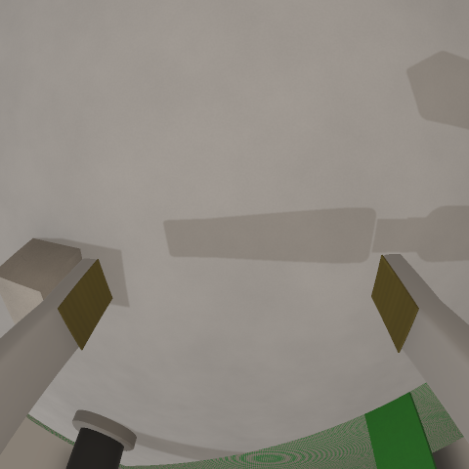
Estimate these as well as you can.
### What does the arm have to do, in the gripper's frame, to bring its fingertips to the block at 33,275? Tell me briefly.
10.4 cm to the left, 0.5 cm down and 0.5 cm forward in the hand's frame.

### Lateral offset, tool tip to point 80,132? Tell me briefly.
Estimate: 7.4 cm to the left.

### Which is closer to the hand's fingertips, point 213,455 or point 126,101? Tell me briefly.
The answer is point 126,101.

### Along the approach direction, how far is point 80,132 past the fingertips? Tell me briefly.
3.4 cm in the pointing direction.

